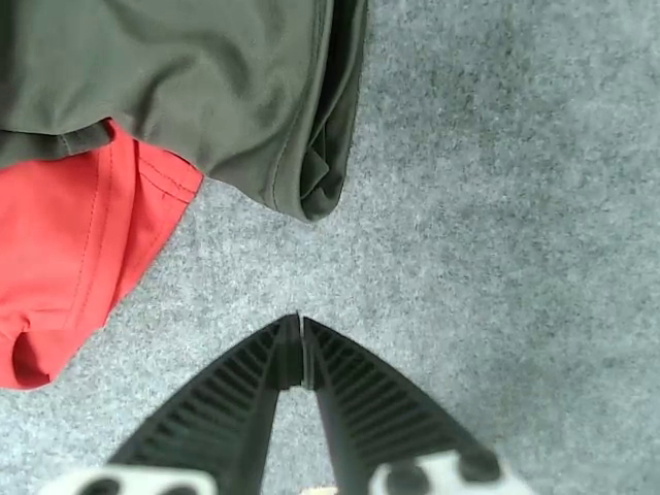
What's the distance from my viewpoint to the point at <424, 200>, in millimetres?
226
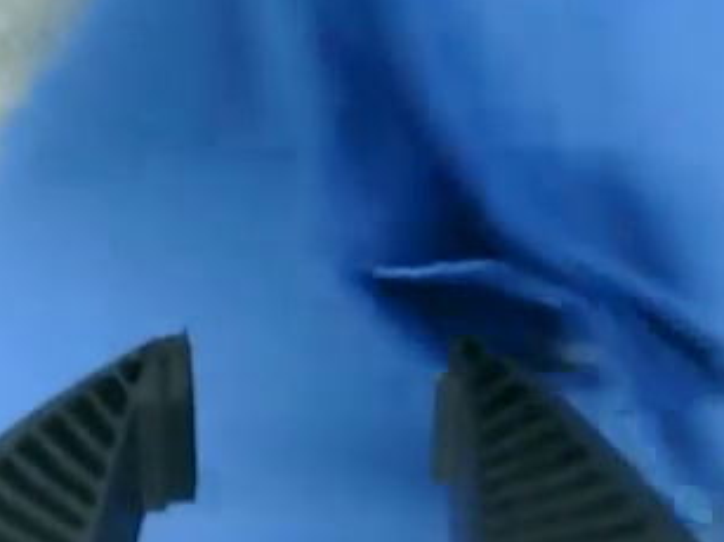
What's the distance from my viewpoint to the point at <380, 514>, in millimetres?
175
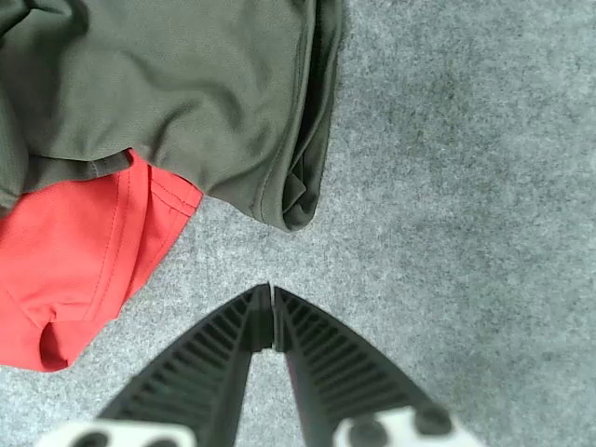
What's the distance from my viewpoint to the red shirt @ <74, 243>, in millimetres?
216
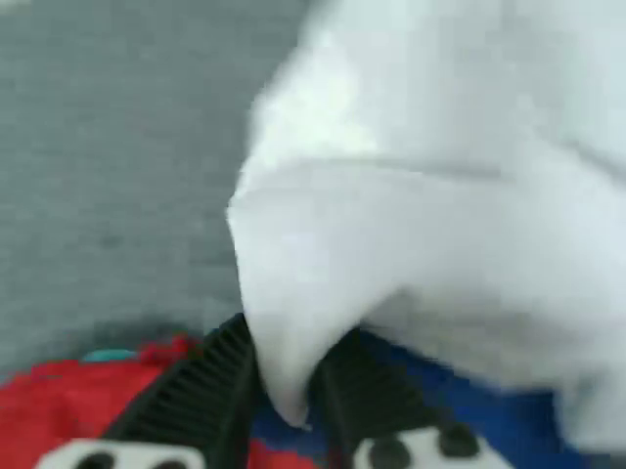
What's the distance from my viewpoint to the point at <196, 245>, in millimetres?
252
